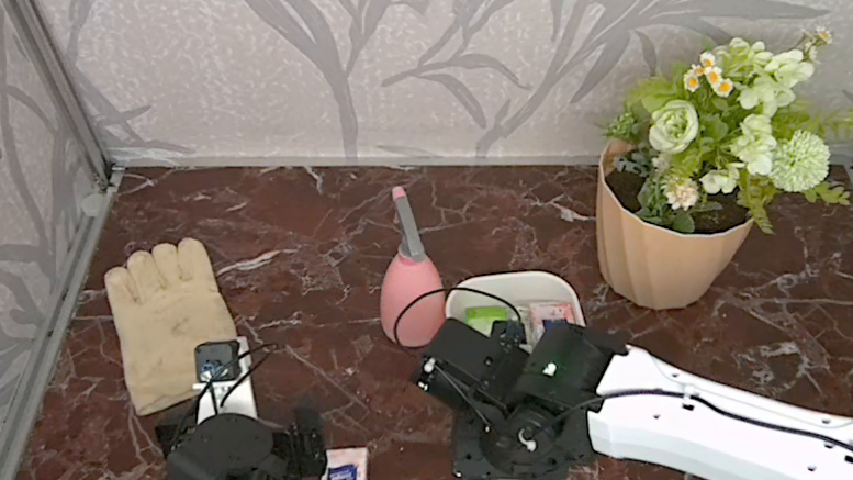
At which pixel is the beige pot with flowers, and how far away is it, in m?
(671, 227), 0.924 m
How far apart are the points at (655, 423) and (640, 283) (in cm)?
51.6
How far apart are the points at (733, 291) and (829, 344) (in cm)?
13.2
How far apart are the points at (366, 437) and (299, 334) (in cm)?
17.4
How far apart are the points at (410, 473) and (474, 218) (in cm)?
39.3
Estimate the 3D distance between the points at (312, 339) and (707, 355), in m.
0.503
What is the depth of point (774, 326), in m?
1.053
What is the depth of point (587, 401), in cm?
52.6
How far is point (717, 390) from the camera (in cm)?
51.9
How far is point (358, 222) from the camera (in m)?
1.160
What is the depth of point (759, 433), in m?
0.487
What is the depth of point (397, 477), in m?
0.920
